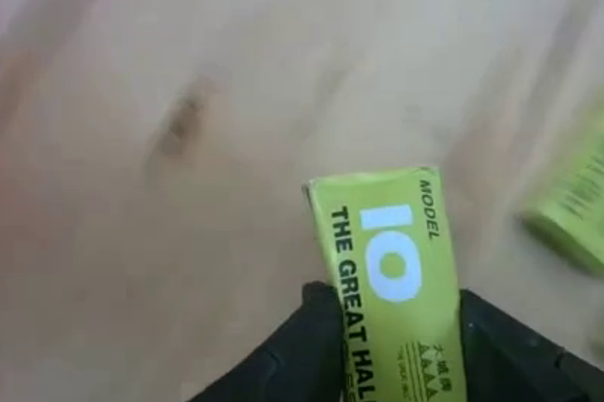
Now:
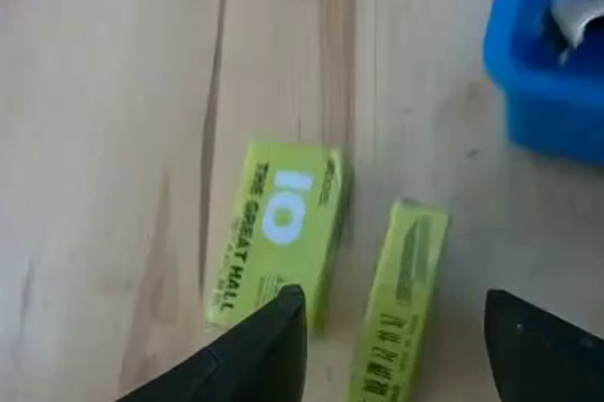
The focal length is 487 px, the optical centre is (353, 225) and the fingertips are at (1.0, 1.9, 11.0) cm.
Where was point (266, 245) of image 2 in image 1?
out of view
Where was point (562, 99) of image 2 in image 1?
out of view
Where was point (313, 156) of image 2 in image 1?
out of view
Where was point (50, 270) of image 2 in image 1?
[363, 80]
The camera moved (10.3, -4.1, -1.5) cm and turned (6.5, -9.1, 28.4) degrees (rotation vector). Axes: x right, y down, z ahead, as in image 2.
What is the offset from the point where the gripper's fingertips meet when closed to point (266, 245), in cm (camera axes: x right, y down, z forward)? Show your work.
Same point in image 1: out of view, so can't triangulate
Estimated depth ~ 12.8 cm
Right of the camera = (x - centre x) * depth / focal length = (266 - 353) * 12.8 / 487 = -2.3 cm
Down from the camera = (y - centre y) * depth / focal length = (245 - 225) * 12.8 / 487 = 0.5 cm
From the fingertips = (right, down, depth) - fingertips = (-2.3, 0.5, 12.8) - (1.0, 1.9, 11.0) = (-3.3, -1.4, 1.8) cm
Is that point where the fingertips would close? no
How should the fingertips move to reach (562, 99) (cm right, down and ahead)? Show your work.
Same point in image 1: out of view, so can't triangulate
Estimated depth ~ 10.2 cm
Right of the camera = (x - centre x) * depth / focal length = (562 - 353) * 10.2 / 487 = 4.4 cm
Down from the camera = (y - centre y) * depth / focal length = (99 - 225) * 10.2 / 487 = -2.6 cm
From the fingertips = (right, down, depth) - fingertips = (4.4, -2.6, 10.2) - (1.0, 1.9, 11.0) = (3.4, -4.5, -0.8) cm
Is that point where the fingertips would close? no
